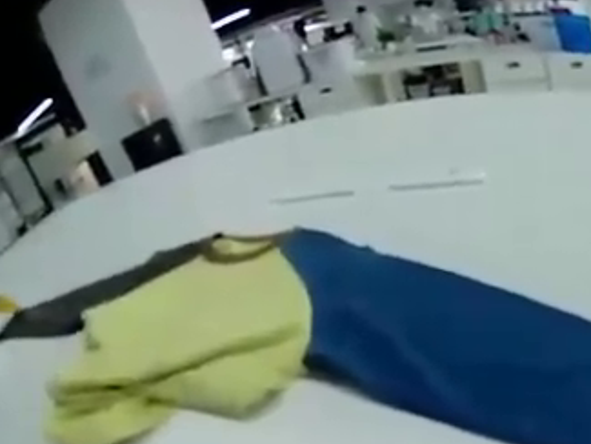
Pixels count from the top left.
1. What's the depth of the garment @ [188, 344] in this frame, in mm?
316 mm
2. I'd like the distance from the camera to the bench @ [542, 181]. Answer in mm.
401 mm
3. What's the camera depth reading for the spot at [211, 366], in mm?
279 mm
4. How far apart, point to point, are the garment @ [188, 344] and the bench @ [542, 181], in mm?
443 mm
5. What's the distance to the spot at [373, 312] from the camera position, in mm?
287 mm
